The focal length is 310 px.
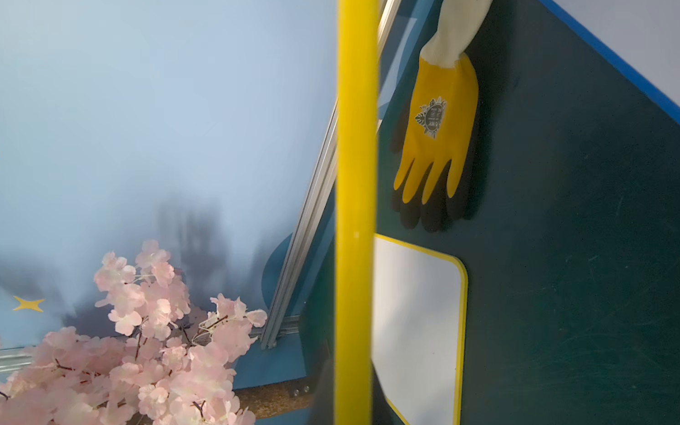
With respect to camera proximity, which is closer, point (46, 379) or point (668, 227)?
point (668, 227)

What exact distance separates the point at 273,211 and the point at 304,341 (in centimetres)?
35.3

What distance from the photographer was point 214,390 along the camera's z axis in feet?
1.221

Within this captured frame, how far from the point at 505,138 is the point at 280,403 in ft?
1.842

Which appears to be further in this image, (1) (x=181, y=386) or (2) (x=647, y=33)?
(1) (x=181, y=386)

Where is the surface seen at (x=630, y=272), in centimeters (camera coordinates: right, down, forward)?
(18.6, 3.6, 19.6)

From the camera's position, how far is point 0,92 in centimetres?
35.3

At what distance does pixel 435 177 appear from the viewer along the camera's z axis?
0.327m

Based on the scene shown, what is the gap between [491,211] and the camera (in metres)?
0.291

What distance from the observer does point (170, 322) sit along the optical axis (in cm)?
50.9

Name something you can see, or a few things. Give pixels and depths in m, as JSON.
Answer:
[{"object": "yellow glove", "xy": [435, 121], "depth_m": 0.323}]

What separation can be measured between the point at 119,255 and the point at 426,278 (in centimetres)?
54.4

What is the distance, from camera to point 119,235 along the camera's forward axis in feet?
1.752

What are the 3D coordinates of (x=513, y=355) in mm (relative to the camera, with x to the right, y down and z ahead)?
(149, 114, 266)

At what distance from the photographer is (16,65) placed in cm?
34.2

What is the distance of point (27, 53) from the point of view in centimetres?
33.7

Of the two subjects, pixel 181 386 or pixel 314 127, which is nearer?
pixel 181 386

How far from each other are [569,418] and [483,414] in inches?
3.21
